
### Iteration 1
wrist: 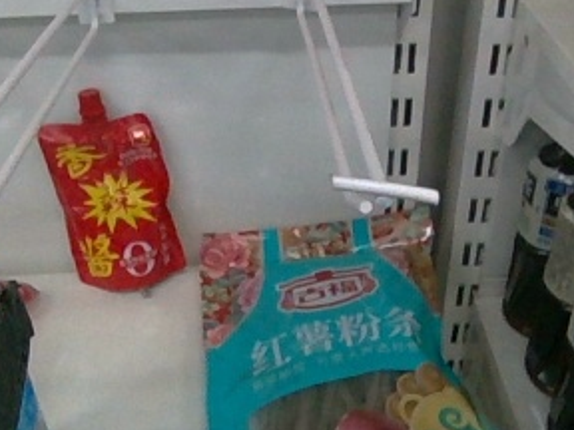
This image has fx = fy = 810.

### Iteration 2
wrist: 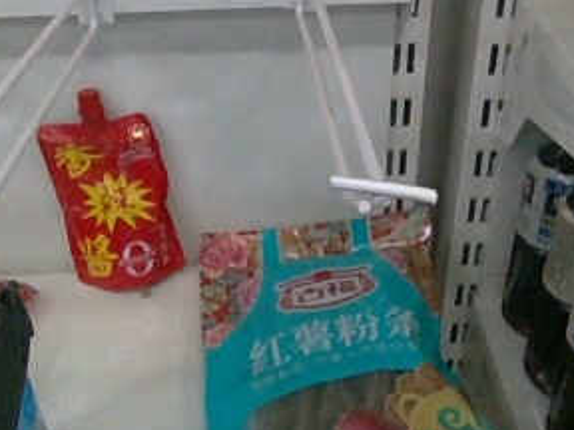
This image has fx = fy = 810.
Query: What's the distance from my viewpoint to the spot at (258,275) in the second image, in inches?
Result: Maybe 26.1 inches.
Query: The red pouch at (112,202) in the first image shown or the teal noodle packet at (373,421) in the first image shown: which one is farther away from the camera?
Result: The red pouch is the more distant one.
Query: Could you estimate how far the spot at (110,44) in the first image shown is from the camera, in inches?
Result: Somewhere near 23.2 inches.
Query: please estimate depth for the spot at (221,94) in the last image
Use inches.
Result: 24.7 inches.
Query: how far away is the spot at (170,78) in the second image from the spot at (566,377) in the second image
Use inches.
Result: 14.4 inches or so.
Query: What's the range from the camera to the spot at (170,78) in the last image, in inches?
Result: Depth: 24.1 inches.
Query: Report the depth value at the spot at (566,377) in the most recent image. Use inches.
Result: 23.0 inches or so.
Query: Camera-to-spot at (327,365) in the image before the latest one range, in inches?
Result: Its depth is about 21.8 inches.
